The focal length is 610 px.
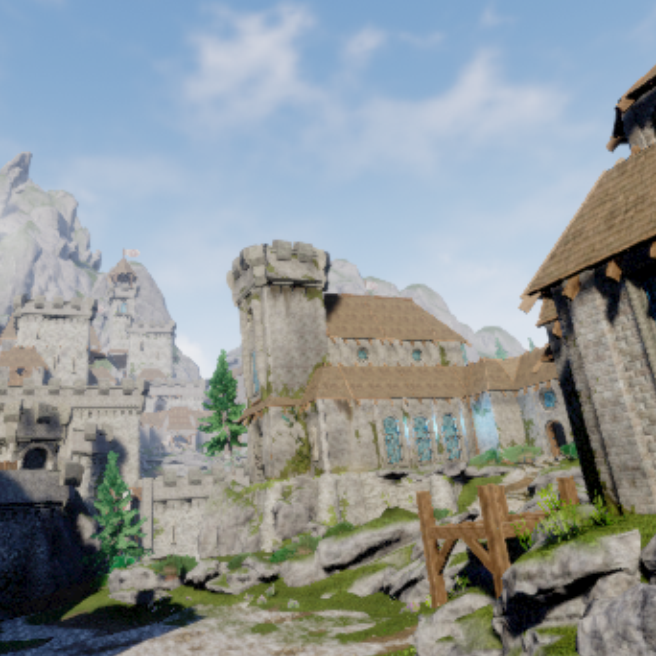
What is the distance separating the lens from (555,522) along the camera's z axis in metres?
14.6

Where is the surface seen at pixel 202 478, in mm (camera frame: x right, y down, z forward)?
(-15486, 17912, 76821)

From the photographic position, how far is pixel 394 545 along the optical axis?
124 ft

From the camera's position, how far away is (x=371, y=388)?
53.2 m

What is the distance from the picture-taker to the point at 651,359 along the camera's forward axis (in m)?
14.9

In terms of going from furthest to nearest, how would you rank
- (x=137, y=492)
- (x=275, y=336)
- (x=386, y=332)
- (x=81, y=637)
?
(x=137, y=492) → (x=386, y=332) → (x=275, y=336) → (x=81, y=637)

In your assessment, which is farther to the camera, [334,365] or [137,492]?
[137,492]

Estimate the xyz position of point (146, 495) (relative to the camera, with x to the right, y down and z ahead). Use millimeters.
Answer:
(-21266, 19128, 73364)

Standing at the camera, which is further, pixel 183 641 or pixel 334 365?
pixel 334 365

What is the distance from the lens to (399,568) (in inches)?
1350

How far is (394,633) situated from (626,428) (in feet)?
47.6

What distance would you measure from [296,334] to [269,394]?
230 inches

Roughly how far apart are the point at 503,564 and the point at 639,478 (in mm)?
4271

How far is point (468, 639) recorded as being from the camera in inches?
689

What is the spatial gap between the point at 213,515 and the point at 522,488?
26.1 meters

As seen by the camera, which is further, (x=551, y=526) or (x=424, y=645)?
(x=424, y=645)

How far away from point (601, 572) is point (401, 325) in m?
48.1

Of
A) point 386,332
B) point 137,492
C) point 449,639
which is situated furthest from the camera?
point 137,492

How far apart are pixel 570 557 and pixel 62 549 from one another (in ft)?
165

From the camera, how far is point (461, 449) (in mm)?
55197

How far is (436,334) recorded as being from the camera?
203ft

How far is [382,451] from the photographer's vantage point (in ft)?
169

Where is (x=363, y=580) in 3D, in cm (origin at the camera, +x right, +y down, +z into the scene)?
(184, 1364, 3587)
